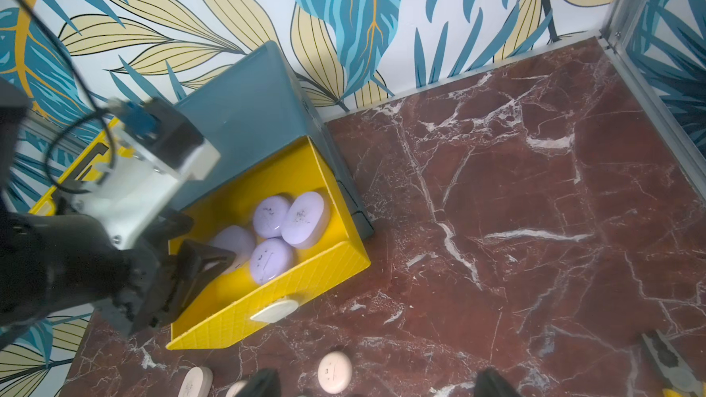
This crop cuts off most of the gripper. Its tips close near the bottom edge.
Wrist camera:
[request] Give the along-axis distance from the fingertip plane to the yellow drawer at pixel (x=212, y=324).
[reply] 4 inches.
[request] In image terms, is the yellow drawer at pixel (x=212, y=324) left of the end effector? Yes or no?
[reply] Yes.
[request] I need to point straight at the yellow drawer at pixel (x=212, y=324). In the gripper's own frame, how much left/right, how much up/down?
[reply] Left: 6 inches, down: 3 inches.
